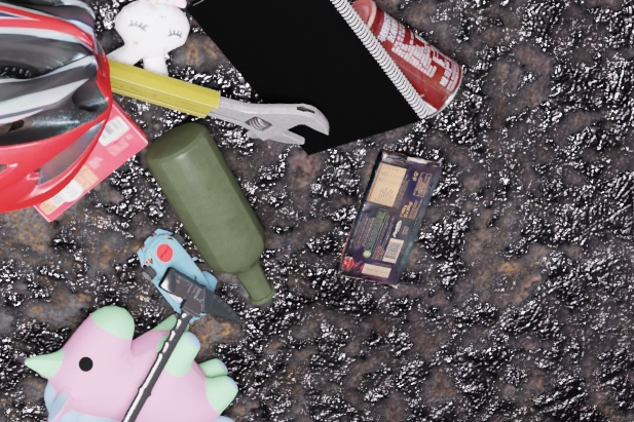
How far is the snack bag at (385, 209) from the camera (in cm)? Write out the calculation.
Edge pixels: (412, 156), (367, 279)
Actual span ≈ 14.3 cm
Span in the image = √((412 - 367)² + (279 - 156)²) = 131 px
Focal length ≈ 940 px
Distance = focal length × actual span / span in the image = 940 × 14.3 / 131 = 102.6 cm
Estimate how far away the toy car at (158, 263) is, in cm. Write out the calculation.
Edge pixels: (161, 229), (213, 291)
Actual span ≈ 8.6 cm
Span in the image = √((213 - 161)² + (291 - 229)²) = 81 px
Distance = focal length × actual span / span in the image = 940 × 8.6 / 81 = 99.8 cm
